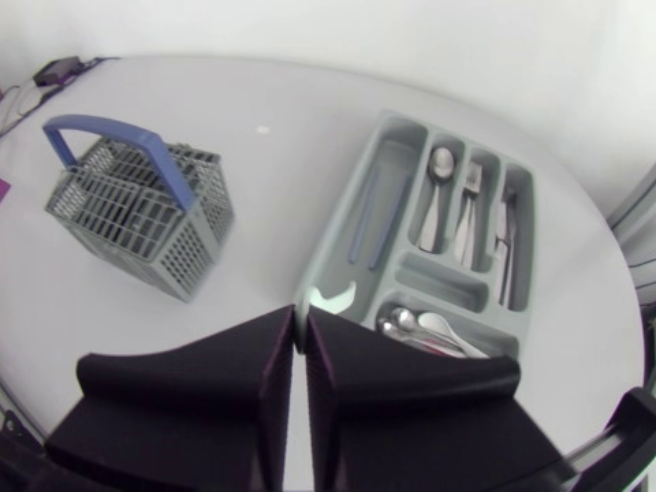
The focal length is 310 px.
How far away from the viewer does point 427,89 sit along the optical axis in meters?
0.63

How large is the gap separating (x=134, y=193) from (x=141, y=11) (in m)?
0.74

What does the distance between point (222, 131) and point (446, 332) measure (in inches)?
19.19

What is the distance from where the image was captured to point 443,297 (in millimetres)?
368

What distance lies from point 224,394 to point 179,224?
275mm

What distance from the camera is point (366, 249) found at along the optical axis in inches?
16.09

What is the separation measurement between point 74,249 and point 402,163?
1.840ft

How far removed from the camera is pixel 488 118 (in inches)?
23.21

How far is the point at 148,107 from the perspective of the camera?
1.842 ft

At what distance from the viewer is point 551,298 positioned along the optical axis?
15.05 inches

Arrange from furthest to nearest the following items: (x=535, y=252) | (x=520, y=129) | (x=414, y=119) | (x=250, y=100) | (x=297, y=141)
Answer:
(x=520, y=129), (x=250, y=100), (x=297, y=141), (x=414, y=119), (x=535, y=252)

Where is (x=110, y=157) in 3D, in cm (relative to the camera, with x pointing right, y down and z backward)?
(-27.9, -11.2, -31.8)

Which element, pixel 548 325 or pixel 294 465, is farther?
pixel 548 325

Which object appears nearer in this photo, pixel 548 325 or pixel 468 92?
pixel 548 325

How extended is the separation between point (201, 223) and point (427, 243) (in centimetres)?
28.8

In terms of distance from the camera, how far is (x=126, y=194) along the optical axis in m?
0.29

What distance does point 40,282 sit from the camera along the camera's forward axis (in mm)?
344

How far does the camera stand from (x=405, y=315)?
1.146ft

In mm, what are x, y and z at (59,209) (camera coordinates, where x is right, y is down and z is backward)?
(-333, -41, -279)

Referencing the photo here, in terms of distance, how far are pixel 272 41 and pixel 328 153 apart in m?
0.39

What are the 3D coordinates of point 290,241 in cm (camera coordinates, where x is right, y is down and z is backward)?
(-5.0, -0.6, -41.0)

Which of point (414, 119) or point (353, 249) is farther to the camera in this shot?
point (414, 119)

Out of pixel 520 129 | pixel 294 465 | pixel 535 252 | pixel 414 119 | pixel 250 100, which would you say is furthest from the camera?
pixel 520 129
